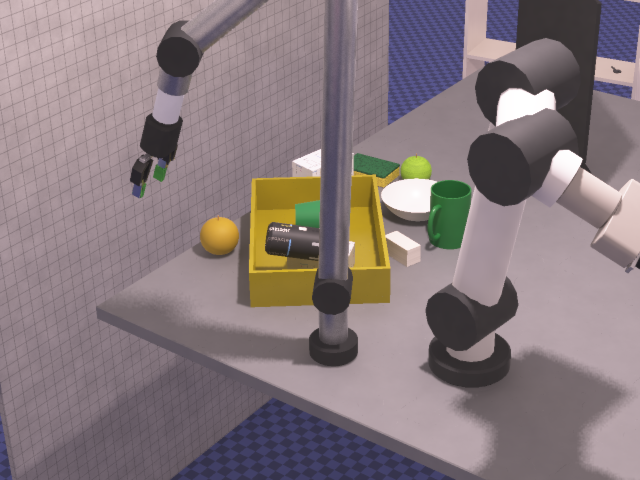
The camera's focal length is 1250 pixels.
Could you check if pixel <523, 274> is closer to the camera than 6 ft?
nope
What distance is the sponge @ <376, 168> from the camera at? Answer in feet.
~9.0 ft
Which one is farther, camera-wise: pixel <538, 75> or the jar @ <292, 241>?
the jar @ <292, 241>
